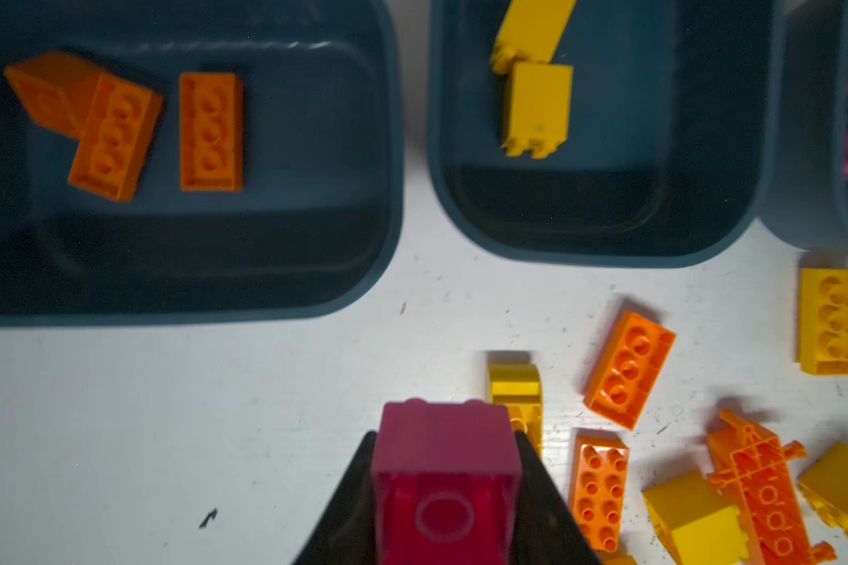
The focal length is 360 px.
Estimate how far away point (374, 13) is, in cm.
16.9
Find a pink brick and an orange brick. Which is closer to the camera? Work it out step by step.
Pink brick: at (446, 470), depth ≈ 7.2 cm
Orange brick: at (211, 91), depth ≈ 21.4 cm
Depths: 7.2 < 21.4
Closer: pink brick
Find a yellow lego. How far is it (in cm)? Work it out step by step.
Pixel: (831, 294)
Endpoints: (830, 374), (832, 270)
Apparent size = √((832 - 830)² + (374 - 270)²) = 104 px
Real size ≈ 6.3 cm
Depth = focal length · real size / apparent size = 360 · 6.3 / 104 = 21.8 cm
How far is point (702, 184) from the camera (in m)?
0.20
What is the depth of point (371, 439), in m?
0.09
